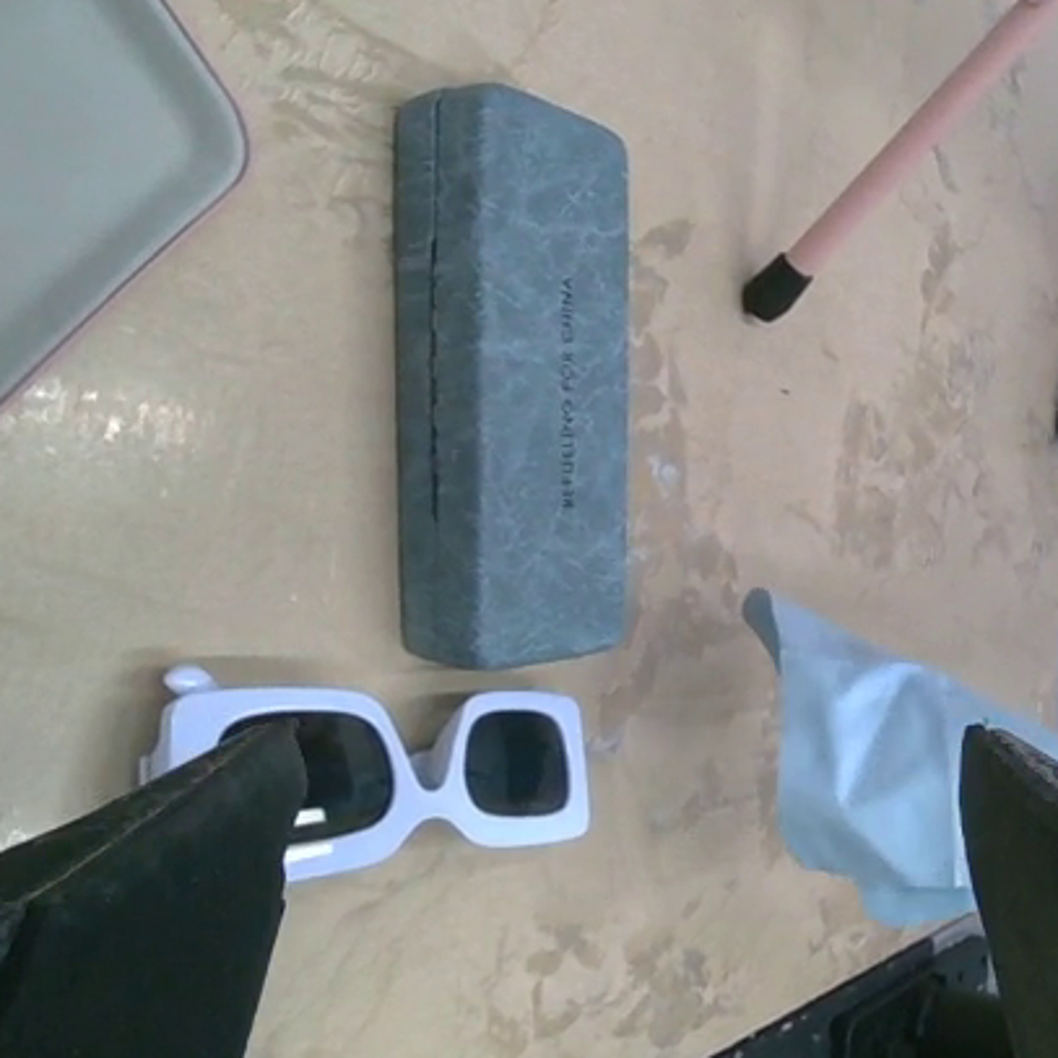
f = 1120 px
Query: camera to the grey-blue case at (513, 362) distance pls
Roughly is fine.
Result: Roughly 31 centimeters
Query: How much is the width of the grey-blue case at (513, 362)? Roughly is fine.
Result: Roughly 7 centimeters
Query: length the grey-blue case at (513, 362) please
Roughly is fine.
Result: Roughly 16 centimeters
